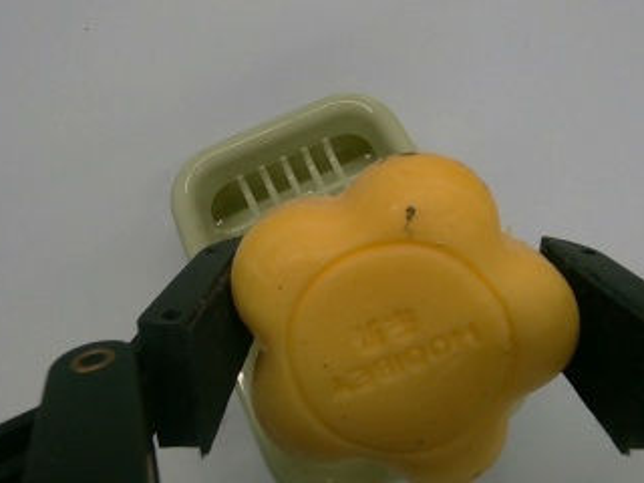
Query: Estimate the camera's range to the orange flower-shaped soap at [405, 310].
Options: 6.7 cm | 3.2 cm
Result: 6.7 cm
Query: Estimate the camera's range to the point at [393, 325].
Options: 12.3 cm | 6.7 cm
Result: 6.7 cm
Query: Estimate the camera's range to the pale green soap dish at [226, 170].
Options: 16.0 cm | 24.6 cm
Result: 16.0 cm
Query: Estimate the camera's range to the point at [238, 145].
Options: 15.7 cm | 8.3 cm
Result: 15.7 cm
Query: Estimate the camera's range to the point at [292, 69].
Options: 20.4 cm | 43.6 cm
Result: 20.4 cm
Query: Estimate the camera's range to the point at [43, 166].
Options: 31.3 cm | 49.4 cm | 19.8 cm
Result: 19.8 cm
